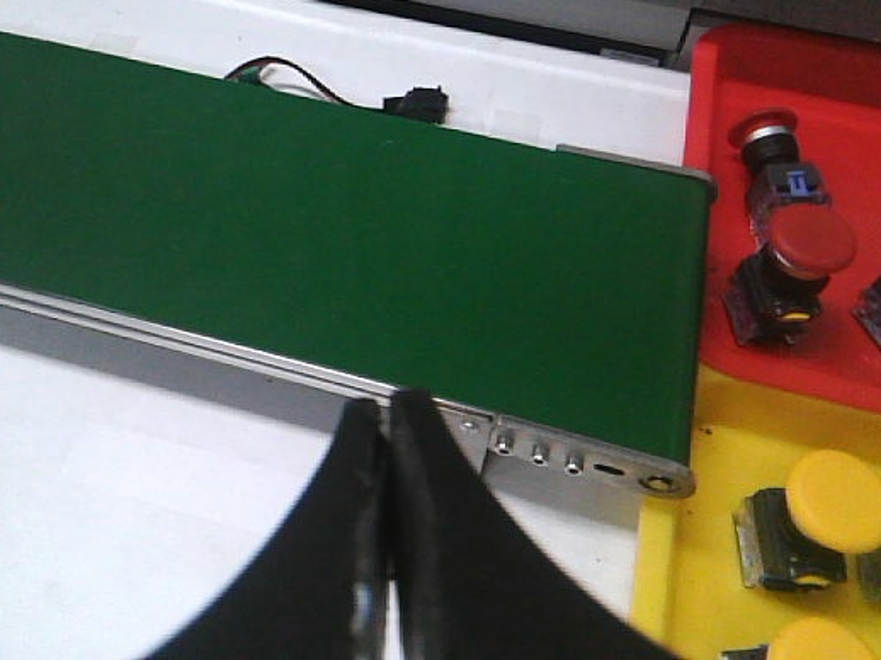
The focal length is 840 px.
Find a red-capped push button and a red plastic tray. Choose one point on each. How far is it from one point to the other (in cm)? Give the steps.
Red-capped push button: at (812, 238), depth: about 37.9 cm
Red plastic tray: at (856, 94), depth: about 52.1 cm
Difference across the image: about 13.3 cm
Depth difference = 52.1 - 37.9 = 14.2 cm
Straight-line distance = sqrt(difference across the image^2 + depth difference^2) = sqrt(13.3^2 + 14.2^2) = 19.5 cm
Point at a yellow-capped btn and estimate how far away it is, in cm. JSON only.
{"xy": [834, 511], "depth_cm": 30.7}
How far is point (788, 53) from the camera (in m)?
0.516
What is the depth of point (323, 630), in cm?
6.3
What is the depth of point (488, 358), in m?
0.355
